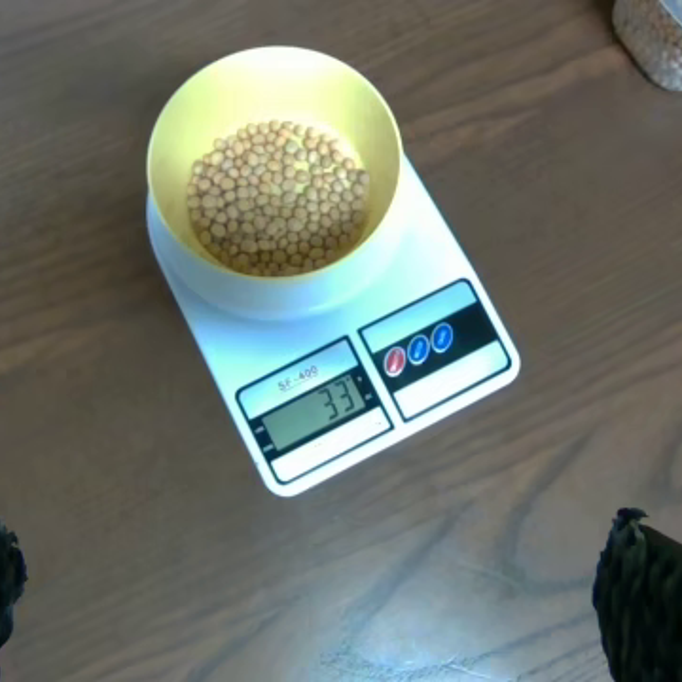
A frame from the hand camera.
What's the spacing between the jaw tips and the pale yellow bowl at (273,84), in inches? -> 10.7 in
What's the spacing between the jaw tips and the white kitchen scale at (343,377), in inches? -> 9.1 in
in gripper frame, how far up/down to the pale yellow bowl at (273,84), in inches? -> up 2.1 in
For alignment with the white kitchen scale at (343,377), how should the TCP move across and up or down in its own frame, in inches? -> right 0.6 in, down 3.5 in
